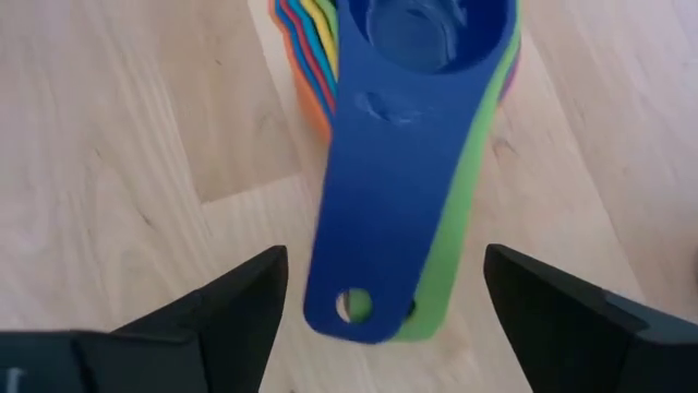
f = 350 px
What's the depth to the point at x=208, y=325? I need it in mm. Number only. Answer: 60
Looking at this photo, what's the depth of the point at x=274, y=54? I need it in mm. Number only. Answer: 170
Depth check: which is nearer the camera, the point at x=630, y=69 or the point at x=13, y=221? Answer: point at x=13, y=221
